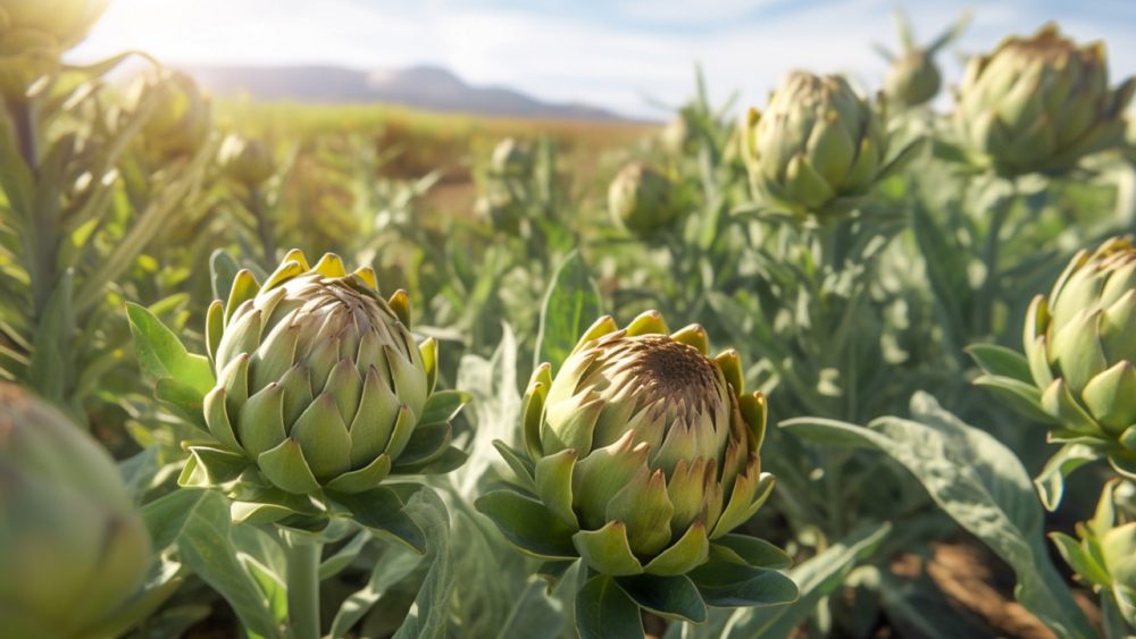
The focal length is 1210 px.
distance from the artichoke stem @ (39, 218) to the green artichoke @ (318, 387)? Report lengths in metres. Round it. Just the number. 0.29
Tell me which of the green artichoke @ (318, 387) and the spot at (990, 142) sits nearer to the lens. green artichoke @ (318, 387)
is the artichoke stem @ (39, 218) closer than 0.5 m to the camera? No.
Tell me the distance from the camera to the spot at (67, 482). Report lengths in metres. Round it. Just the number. 0.34
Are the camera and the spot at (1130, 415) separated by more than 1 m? No.
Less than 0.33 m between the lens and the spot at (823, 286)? No.
